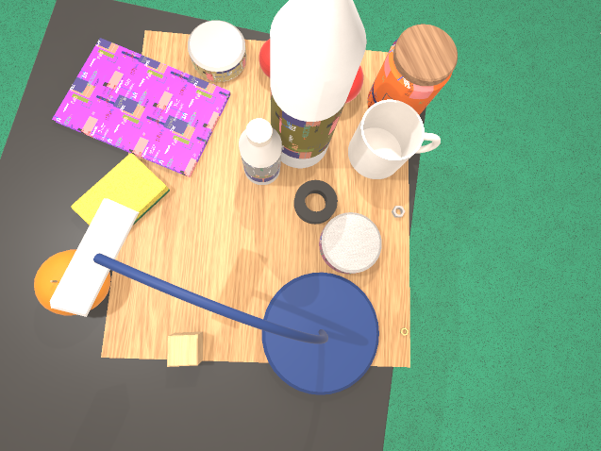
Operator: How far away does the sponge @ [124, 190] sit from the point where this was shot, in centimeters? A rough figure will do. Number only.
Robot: 50
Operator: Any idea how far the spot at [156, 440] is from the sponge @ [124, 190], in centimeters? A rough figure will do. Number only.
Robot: 33
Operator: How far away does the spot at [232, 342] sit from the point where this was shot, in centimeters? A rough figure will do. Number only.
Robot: 50
